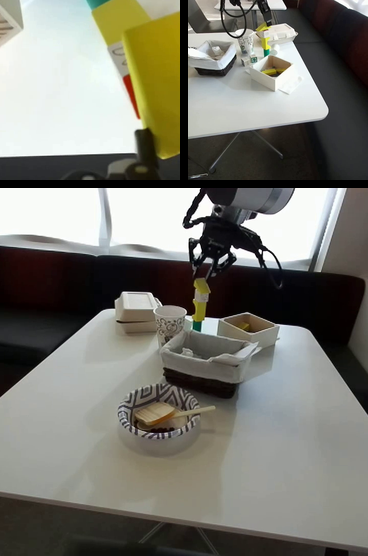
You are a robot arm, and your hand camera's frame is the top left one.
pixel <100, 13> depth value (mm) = 232
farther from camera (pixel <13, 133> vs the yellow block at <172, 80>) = pixel <13, 133>
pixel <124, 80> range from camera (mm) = 174
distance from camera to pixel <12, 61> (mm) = 327
